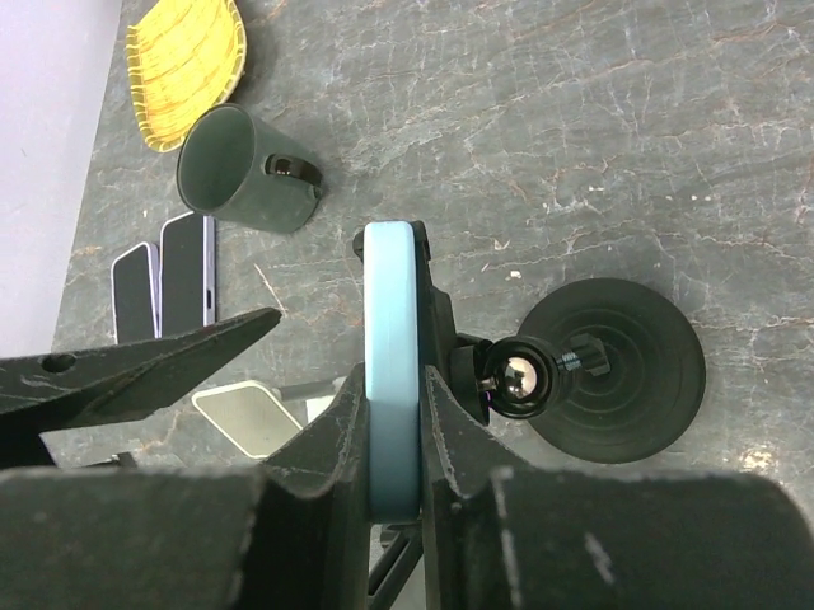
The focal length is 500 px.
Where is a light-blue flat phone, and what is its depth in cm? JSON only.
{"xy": [388, 292], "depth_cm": 11.7}
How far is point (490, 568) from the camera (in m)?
0.033
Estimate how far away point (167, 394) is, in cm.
20.4
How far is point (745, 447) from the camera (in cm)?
26.8
